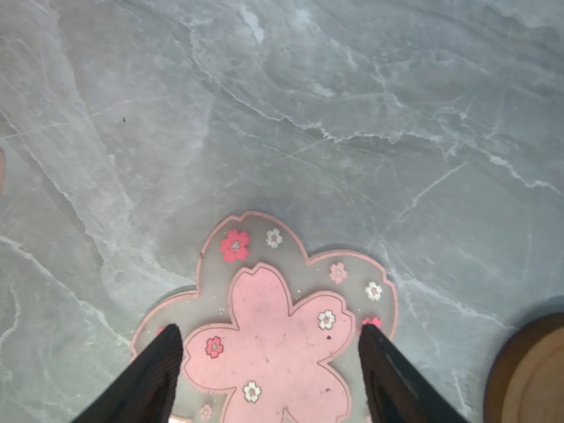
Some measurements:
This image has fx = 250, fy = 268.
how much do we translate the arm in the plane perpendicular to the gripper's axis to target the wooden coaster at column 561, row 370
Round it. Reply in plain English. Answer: The in-plane displacement between the gripper axis and the wooden coaster at column 561, row 370 amounts to 17 centimeters to the right and 6 centimeters down.
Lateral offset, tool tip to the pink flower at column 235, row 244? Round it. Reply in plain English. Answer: With respect to the gripper tips, the lateral displacement of the pink flower at column 235, row 244 is 2 centimeters to the left.
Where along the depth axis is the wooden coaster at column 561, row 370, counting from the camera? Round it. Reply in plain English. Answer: From the lens, the wooden coaster at column 561, row 370 is about 14 centimeters away.
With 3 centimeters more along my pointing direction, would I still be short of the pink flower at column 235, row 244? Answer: yes
